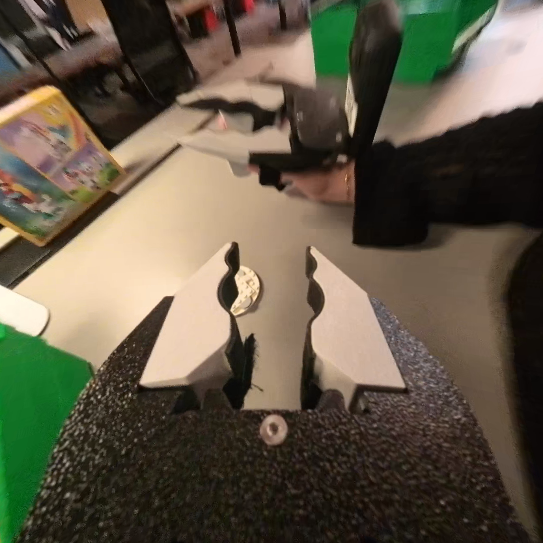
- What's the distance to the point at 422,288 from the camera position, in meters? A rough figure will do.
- 0.22 meters
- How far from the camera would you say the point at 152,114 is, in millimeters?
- 2448 millimeters
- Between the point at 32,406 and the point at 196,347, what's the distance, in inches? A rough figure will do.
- 6 inches
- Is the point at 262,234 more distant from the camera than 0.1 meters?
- yes
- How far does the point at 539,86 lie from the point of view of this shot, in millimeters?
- 373 millimeters
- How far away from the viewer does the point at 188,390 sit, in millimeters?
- 62 millimeters
